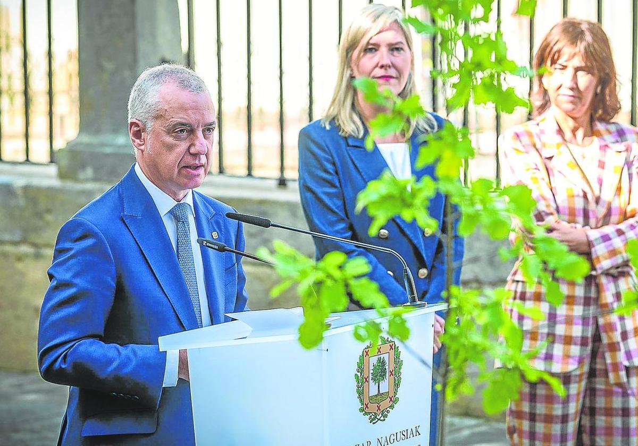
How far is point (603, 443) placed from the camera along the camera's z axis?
271 inches

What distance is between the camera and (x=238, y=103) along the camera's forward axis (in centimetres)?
1291

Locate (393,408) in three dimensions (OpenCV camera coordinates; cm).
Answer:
(16, 40, 387)

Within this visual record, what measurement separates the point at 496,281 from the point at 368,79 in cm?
736

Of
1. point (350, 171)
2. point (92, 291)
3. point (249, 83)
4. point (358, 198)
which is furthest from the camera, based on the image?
point (249, 83)

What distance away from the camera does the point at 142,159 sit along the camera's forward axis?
4.72 metres

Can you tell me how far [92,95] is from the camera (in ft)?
36.9

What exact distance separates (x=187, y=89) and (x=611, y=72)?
9.43ft

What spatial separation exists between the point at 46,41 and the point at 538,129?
559 cm

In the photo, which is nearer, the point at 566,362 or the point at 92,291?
the point at 92,291

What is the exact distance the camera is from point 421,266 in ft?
21.6

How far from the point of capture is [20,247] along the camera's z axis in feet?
37.5

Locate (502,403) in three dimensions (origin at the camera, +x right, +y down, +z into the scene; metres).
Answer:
(0.28, 0.28, 2.81)

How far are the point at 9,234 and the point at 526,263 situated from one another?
8.87 m

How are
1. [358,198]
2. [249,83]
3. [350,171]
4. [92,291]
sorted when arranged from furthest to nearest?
[249,83]
[350,171]
[92,291]
[358,198]

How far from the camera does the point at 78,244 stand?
14.0 ft

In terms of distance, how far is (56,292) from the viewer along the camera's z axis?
4177 millimetres

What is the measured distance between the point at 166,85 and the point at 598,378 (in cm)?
287

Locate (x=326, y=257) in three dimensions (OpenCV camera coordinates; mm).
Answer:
(11, 51, 2713)

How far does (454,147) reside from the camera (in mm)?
2627

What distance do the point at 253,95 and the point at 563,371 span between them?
20.0 feet

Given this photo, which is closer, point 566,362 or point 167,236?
point 167,236

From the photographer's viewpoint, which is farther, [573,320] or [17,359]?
[17,359]
